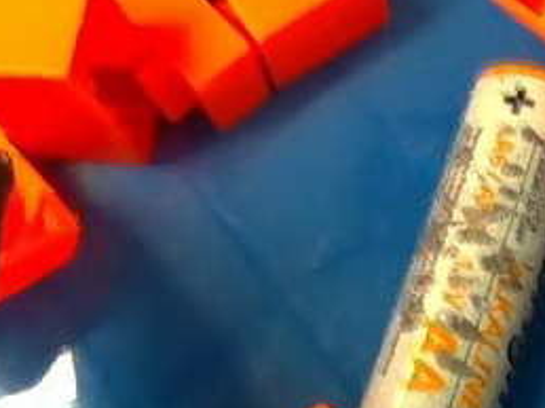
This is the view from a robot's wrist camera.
In this picture, how far from the camera is the surface at [385, 316]?
A: 19 cm
B: 10 cm
B: 10 cm
Tell me how far into the scene the surface at [203, 121] sits, measured from the camera.
A: 12 cm
B: 8 cm
A: 12 cm
Would you say the surface at [241, 218] lies more than 5 cm from where the camera is?
A: No
B: Yes
B: Yes
what depth is the surface at [167, 263] at
A: 17 cm
B: 7 cm
C: 11 cm
C: 11 cm
distance from the surface at [298, 113] to the surface at [227, 123]? (in cm) Roughly is fine.
1 cm
Depth to the surface at [227, 123], please.
A: 6 cm
B: 3 cm
C: 12 cm
D: 1 cm
C: 12 cm
How far is the surface at [36, 396] from where the picture was taken?
A: 6 cm
B: 1 cm
C: 11 cm
D: 3 cm
C: 11 cm
